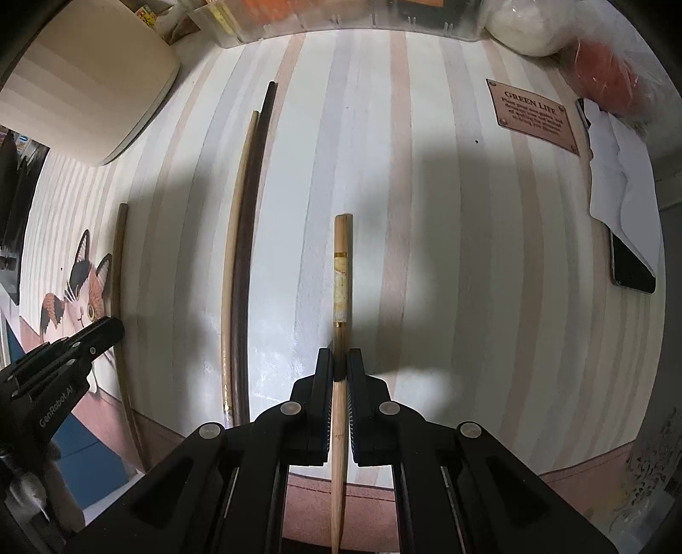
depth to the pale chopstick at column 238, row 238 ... 0.145 meters.
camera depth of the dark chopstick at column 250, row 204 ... 0.144 meters.
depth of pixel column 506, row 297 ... 0.126 meters.
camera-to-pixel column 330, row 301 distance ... 0.138 meters.
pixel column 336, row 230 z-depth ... 0.131 meters.
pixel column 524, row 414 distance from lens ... 0.124 meters.
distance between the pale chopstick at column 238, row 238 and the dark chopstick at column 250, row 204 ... 0.022 meters.
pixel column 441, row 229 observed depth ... 0.131 meters.
